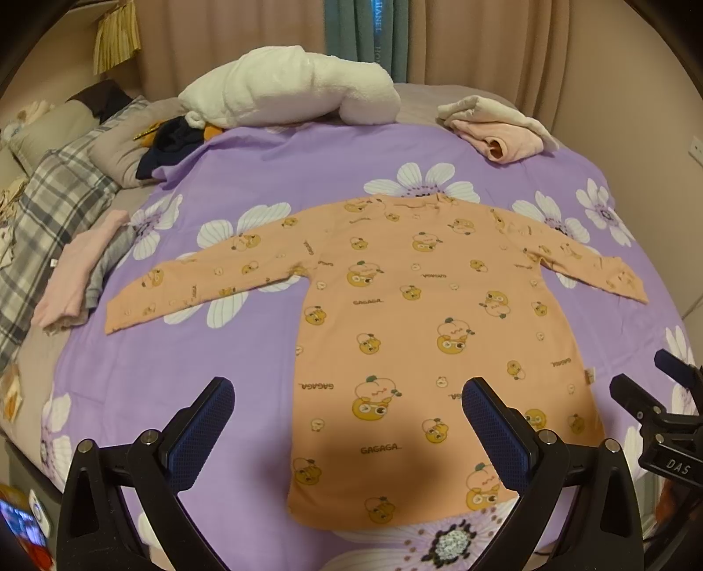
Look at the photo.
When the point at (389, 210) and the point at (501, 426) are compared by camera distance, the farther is the point at (389, 210).
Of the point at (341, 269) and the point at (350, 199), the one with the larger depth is the point at (350, 199).
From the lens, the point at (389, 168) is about 515 millimeters away.
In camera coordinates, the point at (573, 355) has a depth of 259 millimeters.
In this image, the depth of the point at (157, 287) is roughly 339 millimeters.
